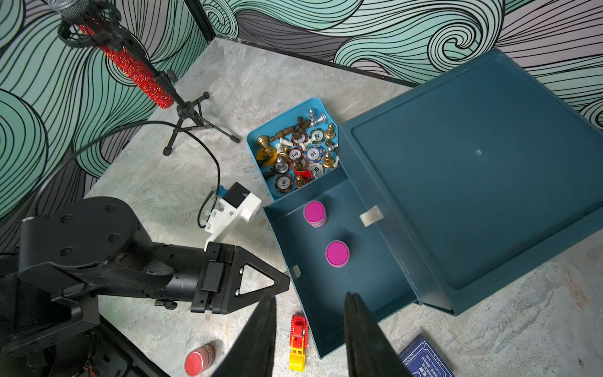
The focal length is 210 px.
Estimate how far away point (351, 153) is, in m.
0.230
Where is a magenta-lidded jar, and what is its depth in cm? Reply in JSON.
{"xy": [315, 212], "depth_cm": 34.3}
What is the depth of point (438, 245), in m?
0.175
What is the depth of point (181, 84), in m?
0.613
